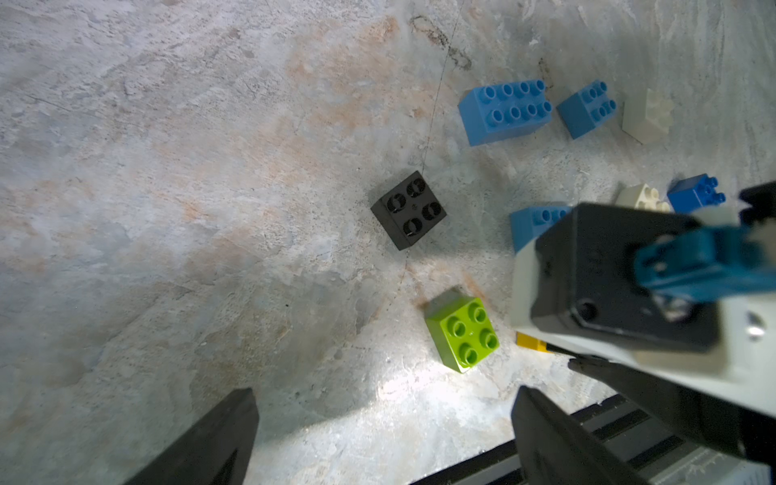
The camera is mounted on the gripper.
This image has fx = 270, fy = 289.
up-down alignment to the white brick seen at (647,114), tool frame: 0.077 m up
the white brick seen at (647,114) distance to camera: 0.246 m
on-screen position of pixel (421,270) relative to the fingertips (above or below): Above
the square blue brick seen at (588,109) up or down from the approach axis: Up
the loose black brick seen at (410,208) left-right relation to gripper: Right
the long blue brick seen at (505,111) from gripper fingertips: 0.192 m
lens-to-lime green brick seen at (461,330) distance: 0.157 m
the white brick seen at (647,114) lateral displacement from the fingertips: 0.240 m right
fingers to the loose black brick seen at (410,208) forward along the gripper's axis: 0.090 m
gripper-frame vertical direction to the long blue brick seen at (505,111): Up
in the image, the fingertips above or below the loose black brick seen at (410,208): Below
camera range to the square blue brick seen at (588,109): 0.222 m
